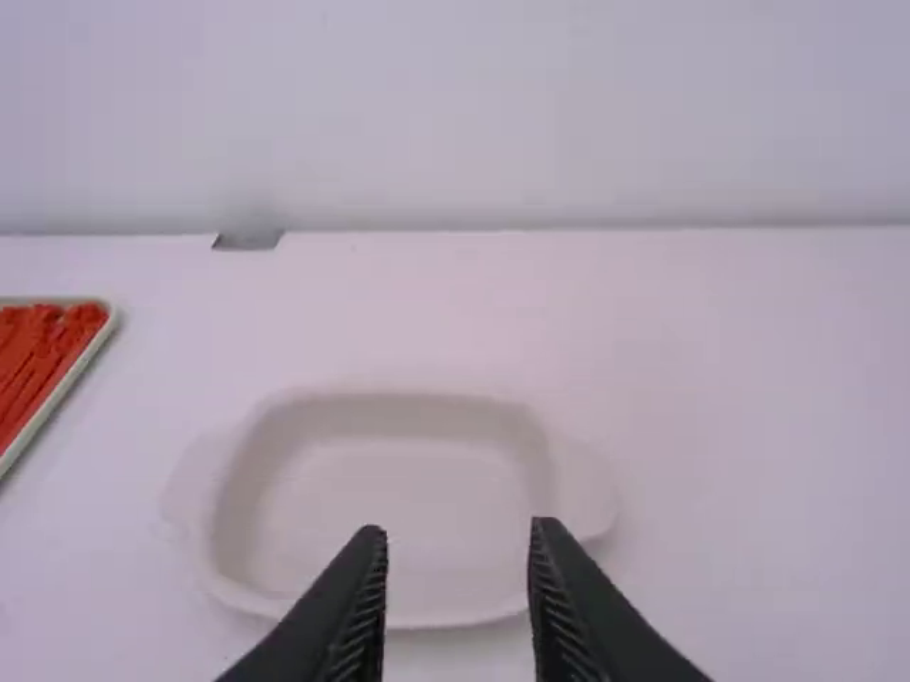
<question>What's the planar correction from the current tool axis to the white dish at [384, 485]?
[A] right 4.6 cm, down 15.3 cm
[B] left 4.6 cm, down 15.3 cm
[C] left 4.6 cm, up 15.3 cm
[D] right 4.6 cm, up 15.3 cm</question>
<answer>B</answer>
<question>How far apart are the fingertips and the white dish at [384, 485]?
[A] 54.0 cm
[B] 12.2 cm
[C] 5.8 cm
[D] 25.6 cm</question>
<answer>D</answer>
